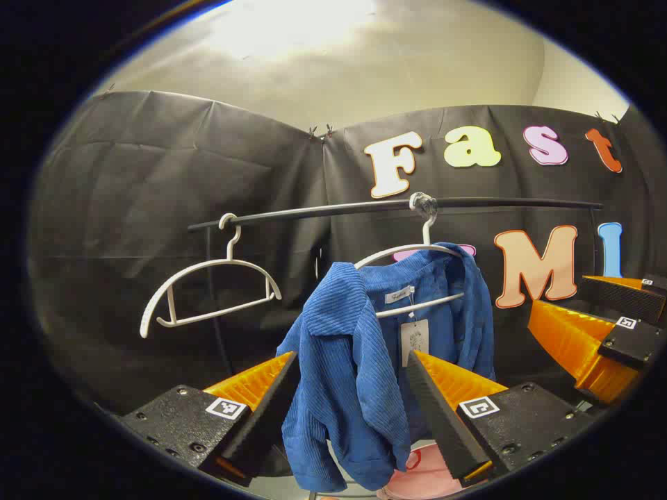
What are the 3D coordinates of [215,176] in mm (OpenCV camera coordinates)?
(-400, -275, 632)

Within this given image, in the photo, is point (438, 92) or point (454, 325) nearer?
point (454, 325)

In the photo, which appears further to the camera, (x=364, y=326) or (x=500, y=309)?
(x=500, y=309)

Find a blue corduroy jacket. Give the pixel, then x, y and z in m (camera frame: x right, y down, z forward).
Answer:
(354, 362), at (0.017, 0.118, 0.181)

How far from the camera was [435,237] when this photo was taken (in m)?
0.751

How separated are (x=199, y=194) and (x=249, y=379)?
66.3 cm

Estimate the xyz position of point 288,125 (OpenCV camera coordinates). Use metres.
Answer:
(-0.265, -0.779, 1.037)

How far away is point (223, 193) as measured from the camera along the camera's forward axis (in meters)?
0.654

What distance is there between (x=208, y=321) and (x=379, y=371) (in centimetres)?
55.5

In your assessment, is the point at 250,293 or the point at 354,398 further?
the point at 250,293

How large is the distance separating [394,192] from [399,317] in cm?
71.1

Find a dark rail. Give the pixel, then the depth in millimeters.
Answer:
(506, 203), 275 millimeters

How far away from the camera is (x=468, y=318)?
0.896 feet

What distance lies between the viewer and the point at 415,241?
0.792m

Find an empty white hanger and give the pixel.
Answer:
(208, 292)

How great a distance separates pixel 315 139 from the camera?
121.9cm

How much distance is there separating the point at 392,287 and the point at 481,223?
0.604 m

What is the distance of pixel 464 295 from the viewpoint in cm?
29.0

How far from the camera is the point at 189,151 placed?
55.2 cm

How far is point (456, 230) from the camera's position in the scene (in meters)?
0.708
